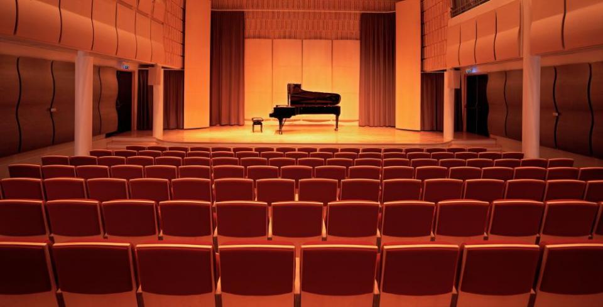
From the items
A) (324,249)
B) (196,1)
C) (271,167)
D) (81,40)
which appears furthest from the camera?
(196,1)

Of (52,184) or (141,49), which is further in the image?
(141,49)

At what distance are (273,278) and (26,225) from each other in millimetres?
2707

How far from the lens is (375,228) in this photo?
4426 millimetres

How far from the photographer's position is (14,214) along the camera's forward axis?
4355 mm

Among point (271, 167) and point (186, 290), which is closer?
point (186, 290)

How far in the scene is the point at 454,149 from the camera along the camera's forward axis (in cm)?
1102

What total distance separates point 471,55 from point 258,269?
12.3m

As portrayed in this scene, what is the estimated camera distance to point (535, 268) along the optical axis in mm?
2920

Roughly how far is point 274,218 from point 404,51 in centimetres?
1582

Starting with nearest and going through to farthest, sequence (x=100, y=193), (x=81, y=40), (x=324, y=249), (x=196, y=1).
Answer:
(x=324, y=249)
(x=100, y=193)
(x=81, y=40)
(x=196, y=1)

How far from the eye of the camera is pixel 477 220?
441 centimetres

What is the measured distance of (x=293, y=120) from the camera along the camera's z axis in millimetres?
21484

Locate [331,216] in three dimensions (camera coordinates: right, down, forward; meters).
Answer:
(0.26, 0.55, 4.39)

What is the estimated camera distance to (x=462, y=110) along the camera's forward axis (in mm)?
18547

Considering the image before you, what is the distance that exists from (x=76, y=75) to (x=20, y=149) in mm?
2004

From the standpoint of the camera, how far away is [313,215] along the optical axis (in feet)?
14.2

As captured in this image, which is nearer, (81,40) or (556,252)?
(556,252)

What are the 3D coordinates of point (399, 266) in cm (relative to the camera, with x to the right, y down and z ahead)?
(56, 65, 290)

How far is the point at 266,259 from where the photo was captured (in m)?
2.86

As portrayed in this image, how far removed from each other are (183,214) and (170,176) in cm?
268

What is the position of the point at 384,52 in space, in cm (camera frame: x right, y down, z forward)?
(346, -420, 2098)

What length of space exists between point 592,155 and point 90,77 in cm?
1099
